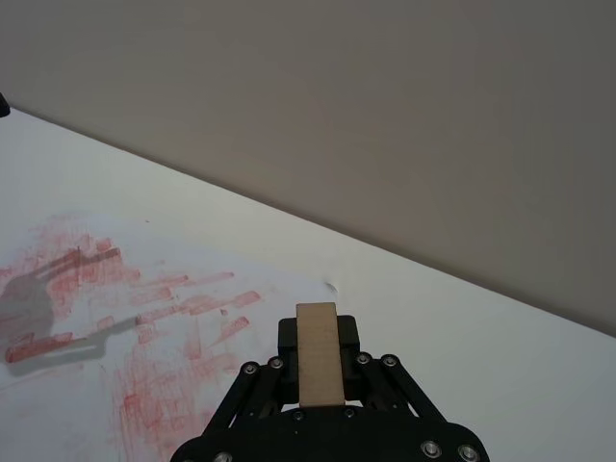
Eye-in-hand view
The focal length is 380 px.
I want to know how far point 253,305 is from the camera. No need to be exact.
Approximately 31 cm.

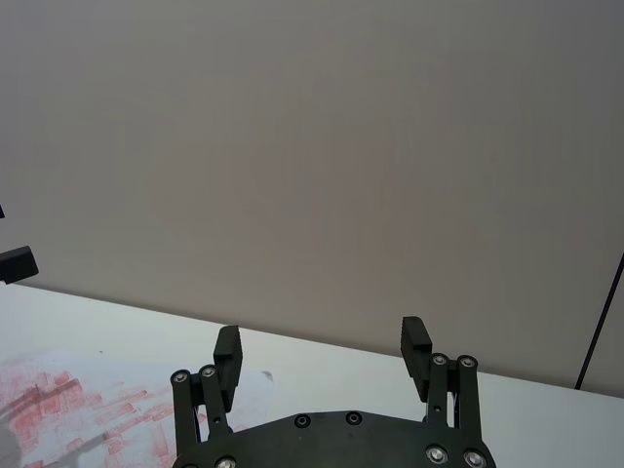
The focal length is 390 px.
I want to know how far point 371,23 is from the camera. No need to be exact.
Approximately 31 cm.

